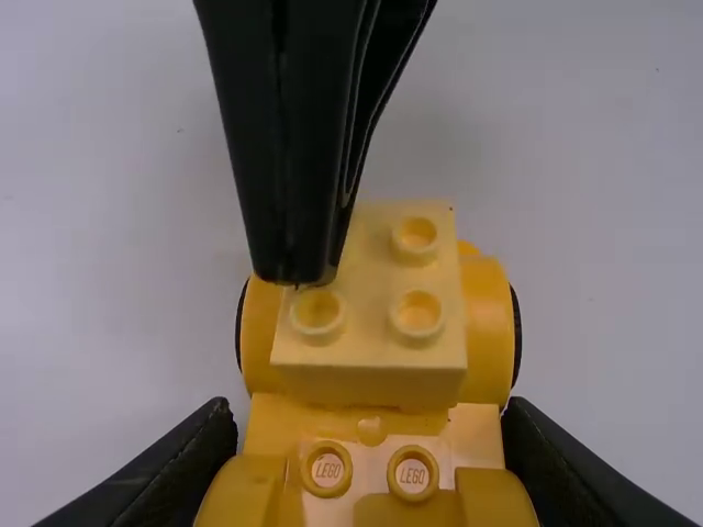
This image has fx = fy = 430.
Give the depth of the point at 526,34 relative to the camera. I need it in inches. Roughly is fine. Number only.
8

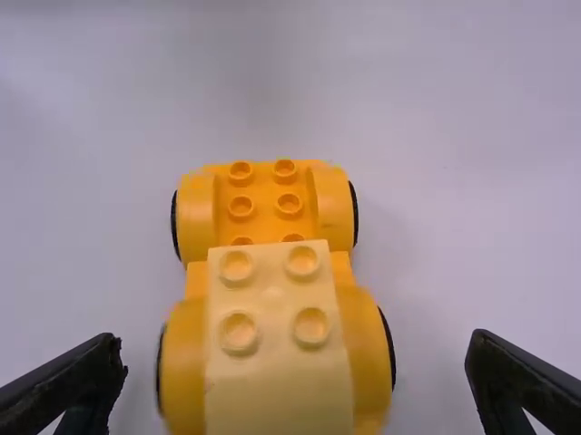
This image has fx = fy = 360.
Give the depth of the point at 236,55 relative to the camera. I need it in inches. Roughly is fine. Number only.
9

